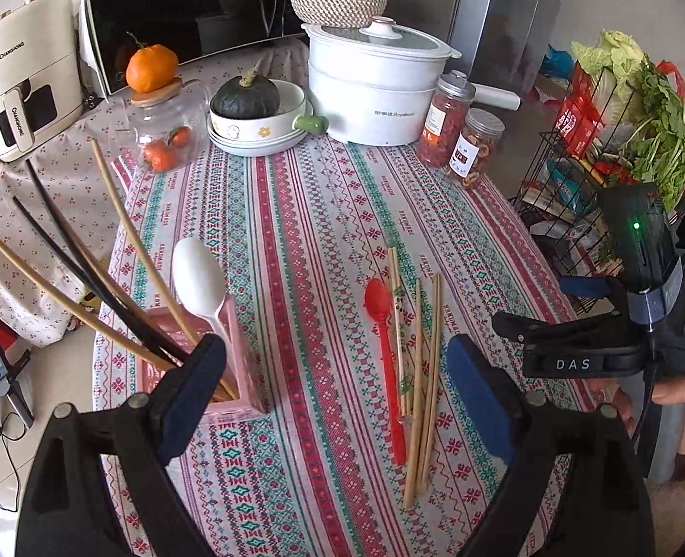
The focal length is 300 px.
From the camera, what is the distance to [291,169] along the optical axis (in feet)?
1.330

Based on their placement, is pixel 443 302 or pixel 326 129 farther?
pixel 326 129

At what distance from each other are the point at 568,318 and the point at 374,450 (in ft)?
0.953

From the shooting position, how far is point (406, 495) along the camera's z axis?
203 mm

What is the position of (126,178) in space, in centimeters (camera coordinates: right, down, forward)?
(-41.9, -18.7, 44.3)

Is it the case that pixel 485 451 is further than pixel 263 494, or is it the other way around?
pixel 485 451

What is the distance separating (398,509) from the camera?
0.199 m

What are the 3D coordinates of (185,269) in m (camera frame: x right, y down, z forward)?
(-0.096, -0.004, 0.166)

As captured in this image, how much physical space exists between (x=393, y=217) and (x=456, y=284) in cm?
11.8

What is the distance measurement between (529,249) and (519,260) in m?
0.035

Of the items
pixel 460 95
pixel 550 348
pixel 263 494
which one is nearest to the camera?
pixel 550 348

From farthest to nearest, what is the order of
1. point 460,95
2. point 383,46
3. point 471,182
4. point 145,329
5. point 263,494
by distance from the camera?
1. point 471,182
2. point 460,95
3. point 383,46
4. point 263,494
5. point 145,329

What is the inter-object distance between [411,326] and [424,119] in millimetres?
325

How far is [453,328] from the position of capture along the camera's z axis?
0.982 ft

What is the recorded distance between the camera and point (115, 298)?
14.5 centimetres

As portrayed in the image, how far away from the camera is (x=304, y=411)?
0.244 m

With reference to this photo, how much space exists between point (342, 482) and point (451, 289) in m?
0.232

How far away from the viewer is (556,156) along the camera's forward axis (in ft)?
1.372

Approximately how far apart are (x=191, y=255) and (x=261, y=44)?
58.9 cm

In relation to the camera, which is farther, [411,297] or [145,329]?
[411,297]

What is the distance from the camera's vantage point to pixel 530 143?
1.247m

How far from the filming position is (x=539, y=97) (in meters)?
1.760

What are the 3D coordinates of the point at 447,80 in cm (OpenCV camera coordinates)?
(14.8, -27.0, 32.8)
